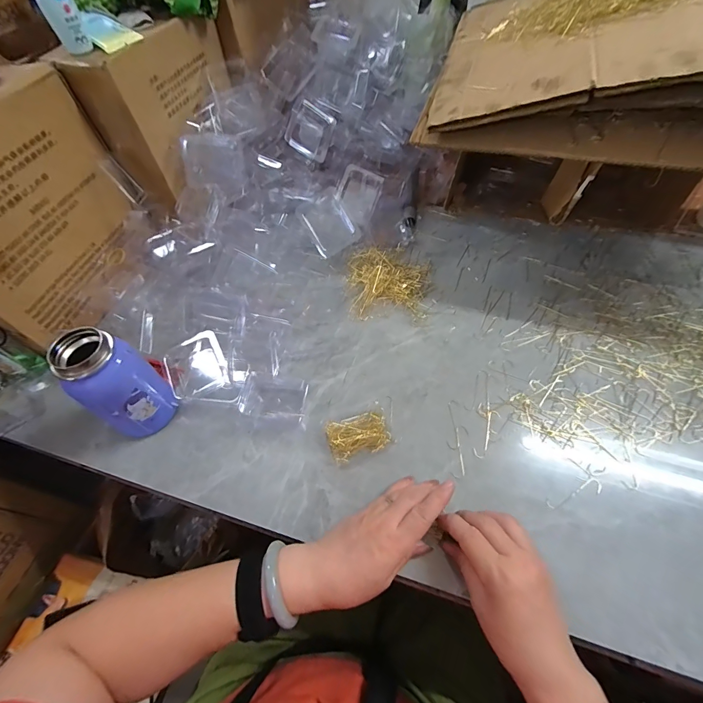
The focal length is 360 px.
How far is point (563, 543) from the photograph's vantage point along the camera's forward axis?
352mm

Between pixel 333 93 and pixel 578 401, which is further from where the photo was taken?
pixel 333 93

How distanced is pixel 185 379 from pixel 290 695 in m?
0.36

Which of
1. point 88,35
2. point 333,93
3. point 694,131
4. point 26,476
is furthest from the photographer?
point 333,93

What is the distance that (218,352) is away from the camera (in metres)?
0.47

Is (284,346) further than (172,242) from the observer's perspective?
No

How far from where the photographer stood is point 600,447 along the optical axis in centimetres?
40.3

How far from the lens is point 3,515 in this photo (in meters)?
0.55

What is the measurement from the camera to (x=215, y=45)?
2.052ft

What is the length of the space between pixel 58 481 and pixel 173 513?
0.21 meters

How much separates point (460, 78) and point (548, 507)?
0.54 m

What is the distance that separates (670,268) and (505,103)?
389mm

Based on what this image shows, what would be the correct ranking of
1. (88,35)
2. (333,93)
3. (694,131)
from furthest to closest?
(333,93)
(88,35)
(694,131)

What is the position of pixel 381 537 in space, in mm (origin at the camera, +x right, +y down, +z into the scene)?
(27, 167, 321)

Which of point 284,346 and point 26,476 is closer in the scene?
point 284,346

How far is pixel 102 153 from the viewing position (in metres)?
0.53

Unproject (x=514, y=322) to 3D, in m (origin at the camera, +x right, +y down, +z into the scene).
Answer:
(0.234, -0.042, 0.514)

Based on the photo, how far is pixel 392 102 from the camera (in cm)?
68.0

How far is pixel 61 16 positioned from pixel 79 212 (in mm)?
226

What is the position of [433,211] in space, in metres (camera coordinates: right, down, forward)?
(0.155, -0.264, 0.675)

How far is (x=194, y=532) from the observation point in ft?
2.23

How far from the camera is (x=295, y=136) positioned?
2.176ft

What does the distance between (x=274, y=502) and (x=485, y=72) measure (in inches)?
23.33
